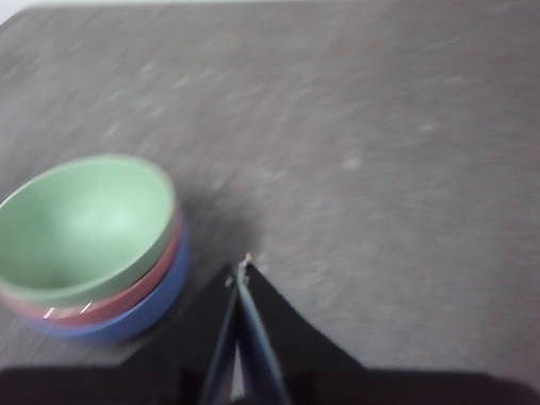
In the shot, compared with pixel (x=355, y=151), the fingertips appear lower.
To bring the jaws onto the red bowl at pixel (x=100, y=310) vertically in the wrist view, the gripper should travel 13.5 cm down.
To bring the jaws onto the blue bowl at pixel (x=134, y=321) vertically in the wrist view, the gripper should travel 16.1 cm down.
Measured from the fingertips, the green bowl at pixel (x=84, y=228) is 35.7 cm away.
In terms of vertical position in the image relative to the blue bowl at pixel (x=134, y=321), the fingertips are further up.
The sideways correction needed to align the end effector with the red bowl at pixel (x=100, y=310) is 9.7 cm left.
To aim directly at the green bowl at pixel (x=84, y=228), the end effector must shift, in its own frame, down.
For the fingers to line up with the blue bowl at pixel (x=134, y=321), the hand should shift 7.9 cm left.
